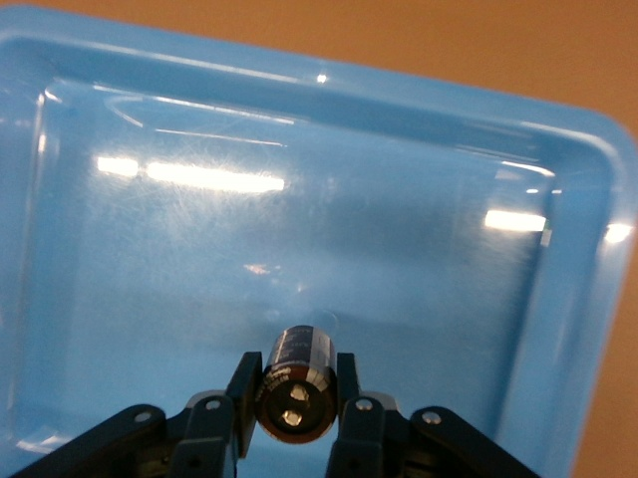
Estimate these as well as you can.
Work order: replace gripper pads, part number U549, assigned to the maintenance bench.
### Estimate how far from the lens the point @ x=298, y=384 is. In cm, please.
13.1 centimeters

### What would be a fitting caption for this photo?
A robot gripper holds a small dark cylinder over a shiny blue tray.

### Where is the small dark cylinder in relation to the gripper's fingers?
The cylinder is held between the two black gripper fingers.

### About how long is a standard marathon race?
A standard marathon is about 42.2 kilometres long.

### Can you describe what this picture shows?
Two black gripper fingers grasp a shiny, dark cylindrical object in front of a glossy blue plastic container that sits on an orange-brown surface.

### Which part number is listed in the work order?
U549

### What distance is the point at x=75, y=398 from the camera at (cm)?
22.1 centimeters

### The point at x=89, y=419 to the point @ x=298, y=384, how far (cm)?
16.5 centimeters

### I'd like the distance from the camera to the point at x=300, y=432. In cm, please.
13.3 centimeters

